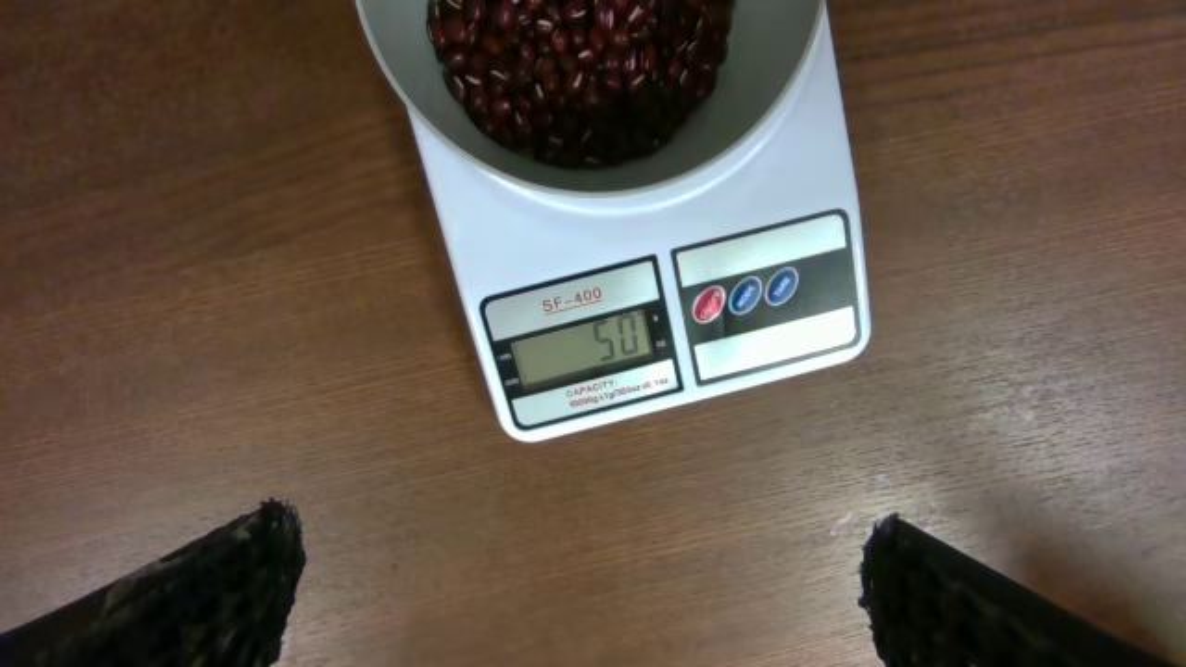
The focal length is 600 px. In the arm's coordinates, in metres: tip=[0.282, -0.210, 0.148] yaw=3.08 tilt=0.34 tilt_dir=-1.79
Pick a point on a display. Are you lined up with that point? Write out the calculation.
Display: at (606, 341)
Where the gripper would land: (572, 378)
Offset right in the image ≈ 0.013 m
Offset up in the image ≈ 0.014 m
Image right, in the arm's axes = (cos(yaw), sin(yaw)) = (cos(3.08), sin(3.08)) = (-0.998, 0.062)
Image up, in the arm's axes = (-sin(yaw), cos(yaw)) = (-0.062, -0.998)
Move = offset right * image right + offset up * image up = 0.013 * (-0.998, 0.062) + 0.014 * (-0.062, -0.998) = (-0.014, -0.013) m
New position = tip + move = (0.282, -0.210) + (-0.014, -0.013) = (0.268, -0.223) m
Distance to move = sqrt((-0.014)^2 + (-0.013)^2) = 0.019 m
Lined up (within 0.02 m)? 0.019 < 0.02, so yes
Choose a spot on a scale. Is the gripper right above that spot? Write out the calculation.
Scale: at (664, 297)
Where the gripper would land: (572, 378)
Offset right in the image ≈ 0.035 m
Offset up in the image ≈ 0.031 m
Image right, in the arm's axes = (cos(yaw), sin(yaw)) = (cos(3.08), sin(3.08)) = (-0.998, 0.062)
Image up, in the arm's axes = (-sin(yaw), cos(yaw)) = (-0.062, -0.998)
Move = offset right * image right + offset up * image up = 0.035 * (-0.998, 0.062) + 0.031 * (-0.062, -0.998) = (-0.037, -0.029) m
New position = tip + move = (0.282, -0.210) + (-0.037, -0.029) = (0.245, -0.239) m
Distance to move = sqrt((-0.037)^2 + (-0.029)^2) = 0.047 m
Lined up (within 0.02 m)? 0.047 >= 0.02, so no
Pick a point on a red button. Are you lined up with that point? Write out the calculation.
Red button: at (710, 302)
Where the gripper would land: (572, 378)
Offset right in the image ≈ 0.052 m
Offset up in the image ≈ 0.029 m
Image right, in the arm's axes = (cos(yaw), sin(yaw)) = (cos(3.08), sin(3.08)) = (-0.998, 0.062)
Image up, in the arm's axes = (-sin(yaw), cos(yaw)) = (-0.062, -0.998)
Move = offset right * image right + offset up * image up = 0.052 * (-0.998, 0.062) + 0.029 * (-0.062, -0.998) = (-0.054, -0.026) m
New position = tip + move = (0.282, -0.210) + (-0.054, -0.026) = (0.228, -0.236) m
Distance to move = sqrt((-0.054)^2 + (-0.026)^2) = 0.060 m
Lined up (within 0.02 m)? 0.060 >= 0.02, so no
